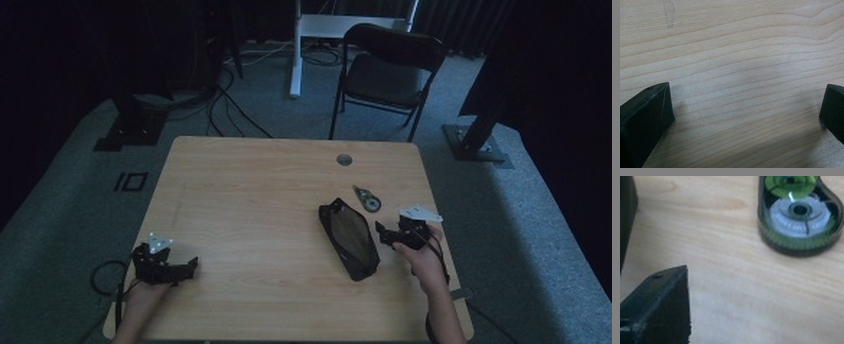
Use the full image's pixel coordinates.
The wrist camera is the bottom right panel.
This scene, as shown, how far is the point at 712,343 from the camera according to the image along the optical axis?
0.149 metres

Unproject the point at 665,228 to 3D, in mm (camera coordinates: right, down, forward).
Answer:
(-39, -18, 198)

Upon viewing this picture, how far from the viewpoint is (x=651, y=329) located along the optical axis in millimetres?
72

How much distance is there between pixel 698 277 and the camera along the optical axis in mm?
173

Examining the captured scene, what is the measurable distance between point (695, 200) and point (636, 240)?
0.045 m

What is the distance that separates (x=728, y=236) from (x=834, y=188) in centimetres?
7.9

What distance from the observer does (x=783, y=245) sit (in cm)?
17.2

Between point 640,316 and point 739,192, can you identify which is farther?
point 739,192

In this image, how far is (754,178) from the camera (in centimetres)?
22.1

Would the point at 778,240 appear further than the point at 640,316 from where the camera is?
Yes

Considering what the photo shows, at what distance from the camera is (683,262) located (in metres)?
0.180

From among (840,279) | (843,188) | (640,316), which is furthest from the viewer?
(843,188)

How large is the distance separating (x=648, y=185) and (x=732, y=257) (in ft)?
0.281

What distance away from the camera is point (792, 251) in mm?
179

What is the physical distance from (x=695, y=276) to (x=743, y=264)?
0.088 ft

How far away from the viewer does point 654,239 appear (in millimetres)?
193

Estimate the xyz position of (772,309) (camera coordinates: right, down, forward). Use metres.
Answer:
(0.020, 0.024, 0.157)
